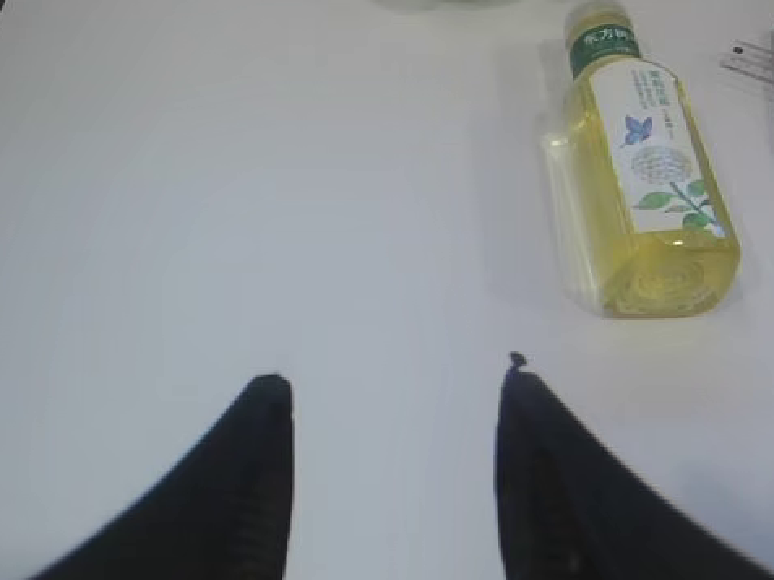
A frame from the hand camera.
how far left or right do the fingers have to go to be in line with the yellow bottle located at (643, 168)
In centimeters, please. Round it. 12 cm right
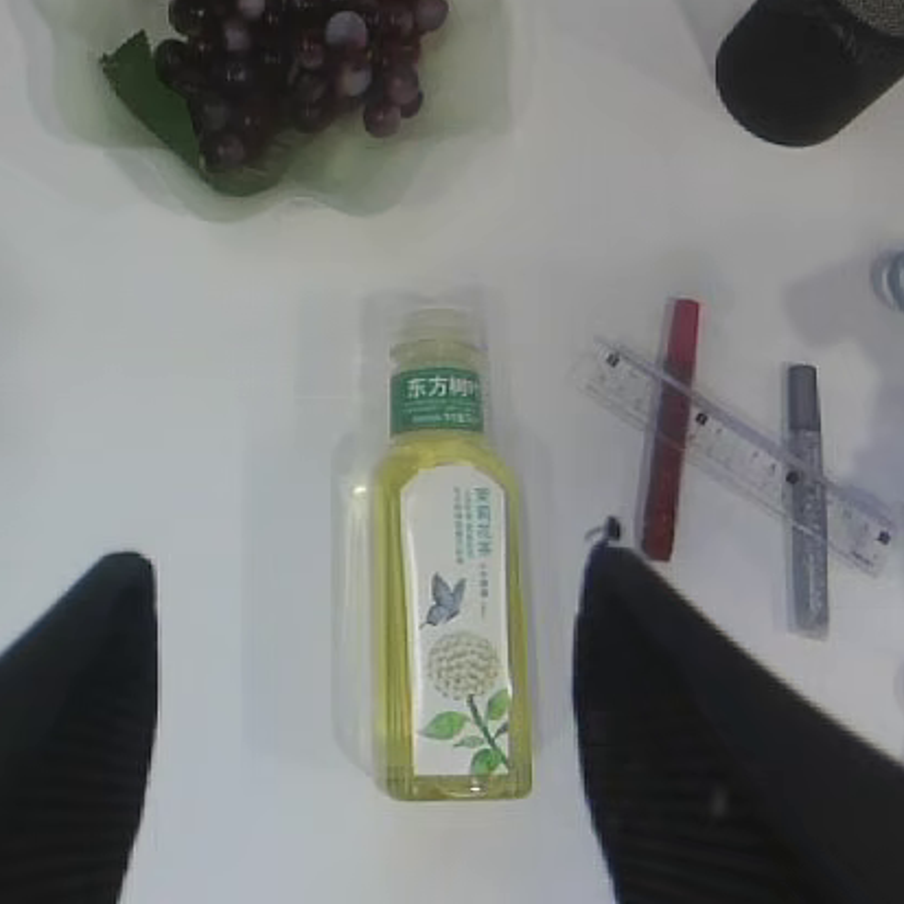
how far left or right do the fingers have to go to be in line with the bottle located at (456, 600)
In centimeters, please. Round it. 4 cm right
